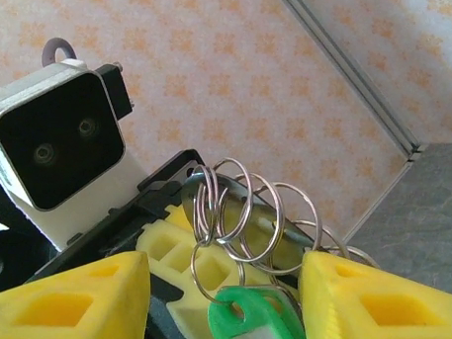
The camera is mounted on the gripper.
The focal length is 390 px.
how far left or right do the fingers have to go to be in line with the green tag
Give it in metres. 0.007 m right
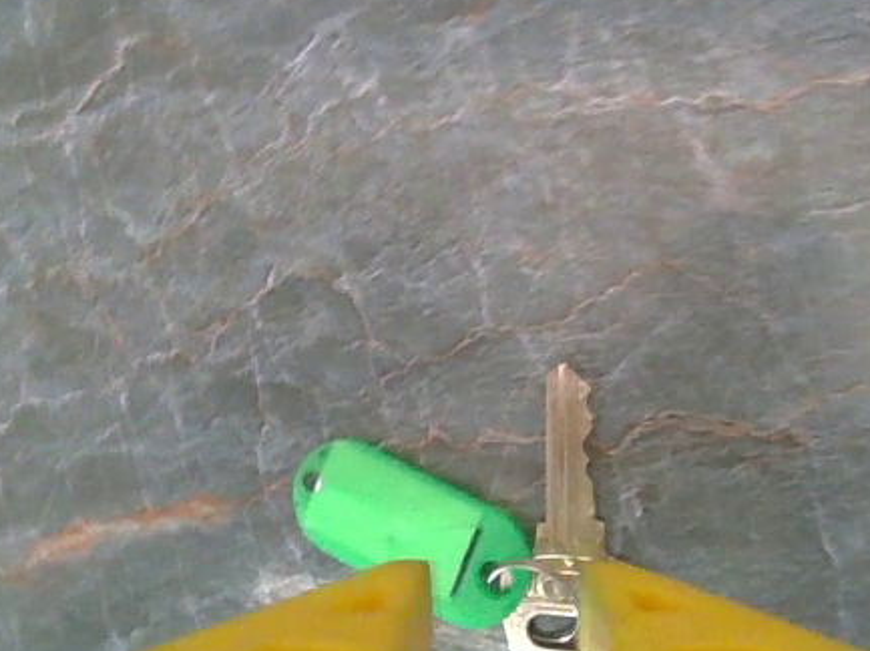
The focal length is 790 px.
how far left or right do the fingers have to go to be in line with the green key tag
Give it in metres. 0.026 m left
